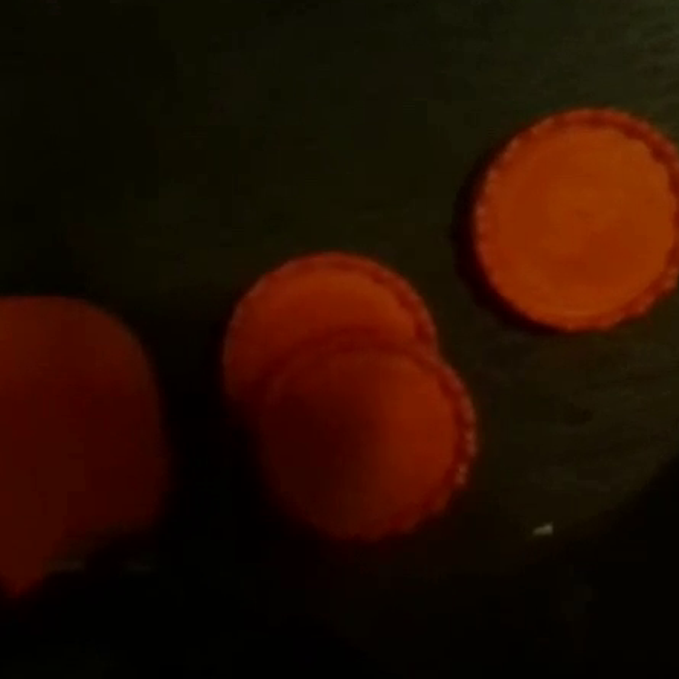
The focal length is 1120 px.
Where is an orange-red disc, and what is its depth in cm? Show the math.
Pixel: (586, 218)
Edge pixels: (577, 110), (577, 333)
Apparent size = 333 − 110 = 223 px
Actual size ≈ 3.1 cm
Distance = focal length × actual size ÷ apparent size = 1120 × 3.1 ÷ 223 = 15.6 cm
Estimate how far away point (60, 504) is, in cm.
15.9
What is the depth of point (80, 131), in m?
0.16
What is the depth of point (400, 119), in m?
0.16
